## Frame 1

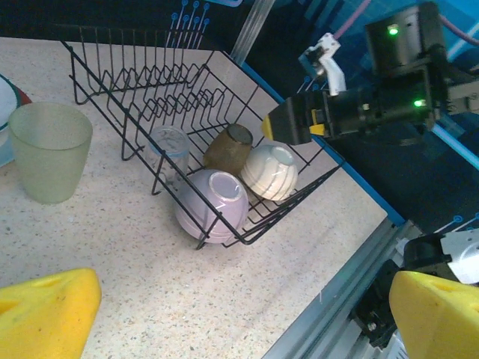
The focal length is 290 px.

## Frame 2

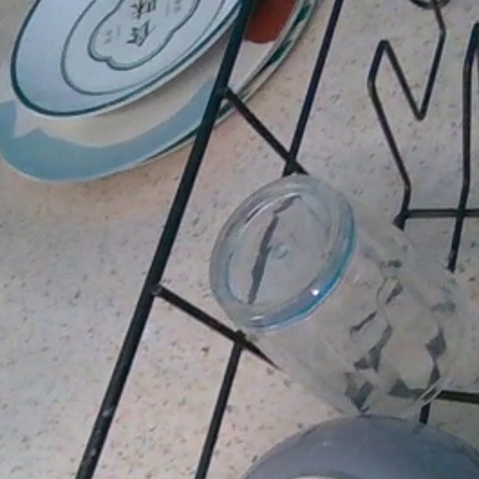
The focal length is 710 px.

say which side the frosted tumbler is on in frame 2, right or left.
Right

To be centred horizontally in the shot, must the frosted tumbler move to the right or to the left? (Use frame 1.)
Right

